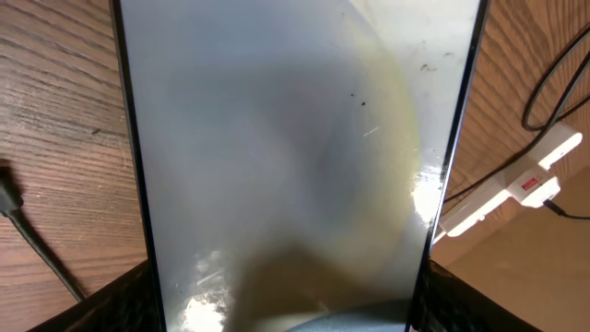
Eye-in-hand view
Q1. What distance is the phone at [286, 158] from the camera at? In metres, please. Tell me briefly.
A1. About 0.067 m from the camera.

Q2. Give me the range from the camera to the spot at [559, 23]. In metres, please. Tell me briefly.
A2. Around 0.226 m.

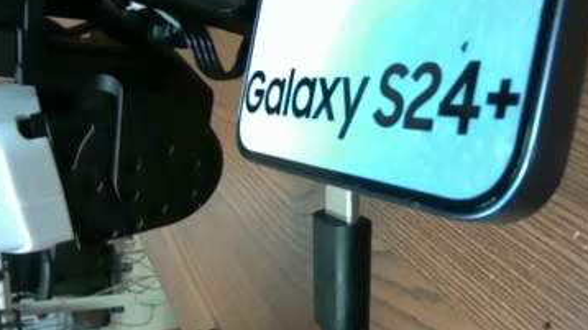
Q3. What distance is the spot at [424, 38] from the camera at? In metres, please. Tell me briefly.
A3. About 0.069 m from the camera.

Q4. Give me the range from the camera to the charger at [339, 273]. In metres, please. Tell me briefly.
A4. Around 0.088 m.

